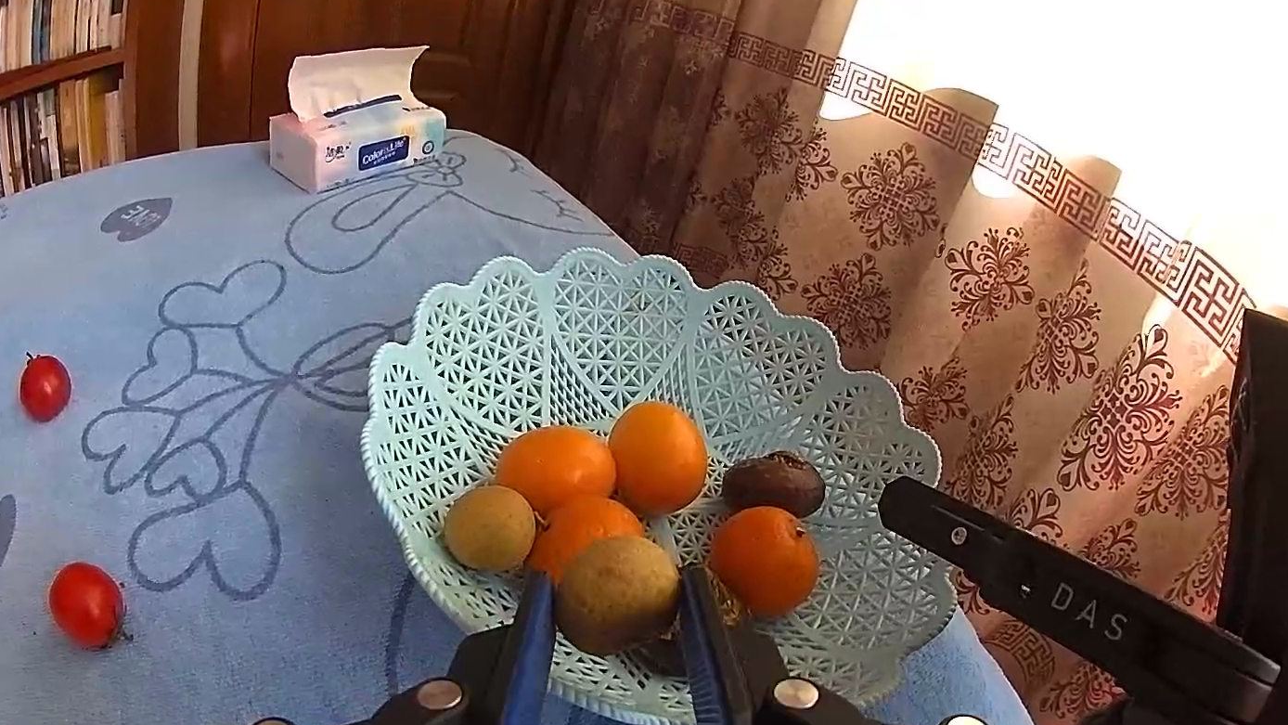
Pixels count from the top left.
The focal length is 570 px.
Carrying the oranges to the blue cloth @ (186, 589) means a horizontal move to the left in the frame.
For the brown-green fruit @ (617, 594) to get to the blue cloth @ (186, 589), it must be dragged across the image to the left.
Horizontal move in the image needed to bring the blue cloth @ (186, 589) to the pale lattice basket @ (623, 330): right.
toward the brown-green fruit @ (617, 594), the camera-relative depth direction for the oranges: closer
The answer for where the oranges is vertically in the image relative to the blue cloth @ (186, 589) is up.
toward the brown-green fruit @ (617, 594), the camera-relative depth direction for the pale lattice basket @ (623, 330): closer
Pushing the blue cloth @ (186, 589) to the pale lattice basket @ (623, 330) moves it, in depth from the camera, farther
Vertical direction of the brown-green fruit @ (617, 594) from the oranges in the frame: down
